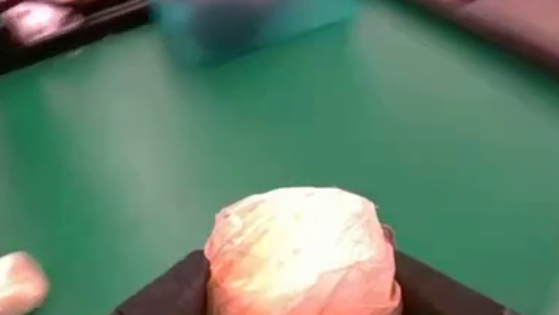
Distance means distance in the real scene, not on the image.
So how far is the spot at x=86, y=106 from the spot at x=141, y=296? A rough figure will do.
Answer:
36 centimeters
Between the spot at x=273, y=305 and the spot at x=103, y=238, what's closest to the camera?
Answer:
the spot at x=273, y=305
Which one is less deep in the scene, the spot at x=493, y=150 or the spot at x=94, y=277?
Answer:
the spot at x=94, y=277
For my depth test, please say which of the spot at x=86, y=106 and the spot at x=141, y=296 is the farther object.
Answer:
the spot at x=86, y=106
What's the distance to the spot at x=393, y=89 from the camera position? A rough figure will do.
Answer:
41 centimeters
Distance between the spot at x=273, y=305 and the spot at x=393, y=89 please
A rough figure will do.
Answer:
35 centimeters
